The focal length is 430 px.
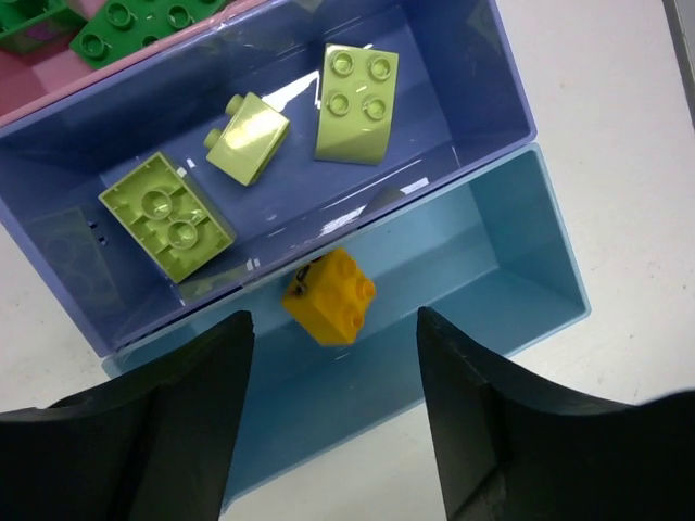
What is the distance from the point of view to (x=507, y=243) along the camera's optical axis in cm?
20.8

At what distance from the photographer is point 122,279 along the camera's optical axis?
0.167 meters

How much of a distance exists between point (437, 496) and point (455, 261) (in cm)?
15.5

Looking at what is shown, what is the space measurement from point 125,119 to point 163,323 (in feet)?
0.270

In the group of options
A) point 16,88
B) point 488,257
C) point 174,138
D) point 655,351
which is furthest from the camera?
point 655,351

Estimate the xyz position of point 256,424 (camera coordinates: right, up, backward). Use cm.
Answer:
(-4.4, -7.6, -20.1)

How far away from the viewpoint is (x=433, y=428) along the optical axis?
0.405ft

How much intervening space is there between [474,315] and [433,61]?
118mm

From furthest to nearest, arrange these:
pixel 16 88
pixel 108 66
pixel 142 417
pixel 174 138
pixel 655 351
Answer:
pixel 655 351, pixel 174 138, pixel 16 88, pixel 108 66, pixel 142 417

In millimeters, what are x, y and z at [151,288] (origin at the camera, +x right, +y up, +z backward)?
(-87, -11, -188)

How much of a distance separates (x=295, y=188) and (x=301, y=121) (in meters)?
0.031

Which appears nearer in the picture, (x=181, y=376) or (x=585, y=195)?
(x=181, y=376)

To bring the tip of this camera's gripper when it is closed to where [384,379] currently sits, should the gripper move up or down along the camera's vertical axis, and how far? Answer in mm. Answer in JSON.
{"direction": "down", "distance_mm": 32}

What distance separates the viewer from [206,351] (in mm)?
105

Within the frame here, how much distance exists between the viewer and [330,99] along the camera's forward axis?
17.8 centimetres

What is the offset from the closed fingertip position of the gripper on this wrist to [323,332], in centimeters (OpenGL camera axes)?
(-0.7, -1.2, -4.3)

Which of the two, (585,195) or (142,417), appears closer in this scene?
(142,417)

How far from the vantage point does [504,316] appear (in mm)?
192

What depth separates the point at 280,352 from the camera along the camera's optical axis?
0.226 m

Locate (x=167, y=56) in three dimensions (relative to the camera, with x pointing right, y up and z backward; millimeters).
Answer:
(-54, 61, -125)

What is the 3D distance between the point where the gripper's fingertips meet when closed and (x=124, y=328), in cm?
7.5

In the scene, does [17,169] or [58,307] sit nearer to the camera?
[17,169]

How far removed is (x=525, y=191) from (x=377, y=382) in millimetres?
102

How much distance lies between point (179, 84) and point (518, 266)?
6.59 inches

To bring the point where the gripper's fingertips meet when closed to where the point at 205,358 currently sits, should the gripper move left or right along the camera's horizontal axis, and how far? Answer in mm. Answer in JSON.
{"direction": "left", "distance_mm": 29}

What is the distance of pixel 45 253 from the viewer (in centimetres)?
13.0

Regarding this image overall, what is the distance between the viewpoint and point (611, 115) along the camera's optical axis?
0.754 feet
